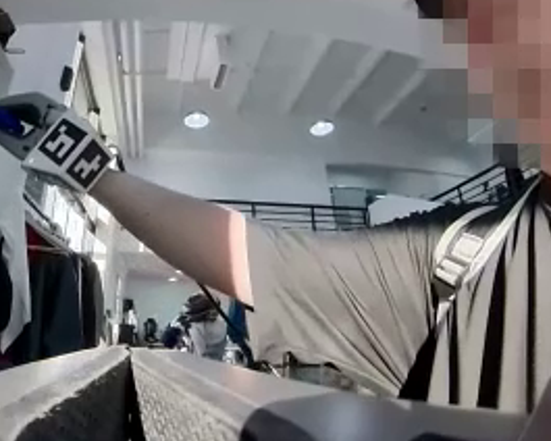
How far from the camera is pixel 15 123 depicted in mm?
302

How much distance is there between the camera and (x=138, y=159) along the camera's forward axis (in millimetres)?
5702

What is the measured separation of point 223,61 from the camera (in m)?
4.455

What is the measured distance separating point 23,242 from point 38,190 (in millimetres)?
881

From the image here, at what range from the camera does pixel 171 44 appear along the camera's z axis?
3.902 metres

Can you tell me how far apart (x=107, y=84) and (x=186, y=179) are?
259.8cm

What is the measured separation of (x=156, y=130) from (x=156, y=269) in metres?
2.658

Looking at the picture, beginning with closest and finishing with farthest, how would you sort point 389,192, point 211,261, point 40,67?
point 211,261
point 40,67
point 389,192

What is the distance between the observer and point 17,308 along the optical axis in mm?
734

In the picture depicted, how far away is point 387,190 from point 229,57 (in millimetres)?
4774

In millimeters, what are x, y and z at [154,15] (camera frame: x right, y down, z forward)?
(-455, -917, 1165)

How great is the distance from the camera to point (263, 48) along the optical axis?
4449mm

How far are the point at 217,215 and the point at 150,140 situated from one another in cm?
587.3

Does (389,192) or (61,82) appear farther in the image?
(389,192)

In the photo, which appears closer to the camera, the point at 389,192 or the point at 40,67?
the point at 40,67

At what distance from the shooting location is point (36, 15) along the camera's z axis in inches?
36.91

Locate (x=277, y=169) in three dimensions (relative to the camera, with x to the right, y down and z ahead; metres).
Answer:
(0.065, -1.044, 6.757)

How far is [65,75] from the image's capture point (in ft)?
5.827

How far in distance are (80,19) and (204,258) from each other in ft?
4.450

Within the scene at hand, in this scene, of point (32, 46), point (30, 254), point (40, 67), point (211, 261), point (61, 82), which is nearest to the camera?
point (211, 261)

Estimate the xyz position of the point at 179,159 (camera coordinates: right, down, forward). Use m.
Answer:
(-1.825, -1.228, 6.017)

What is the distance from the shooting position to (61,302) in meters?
0.991
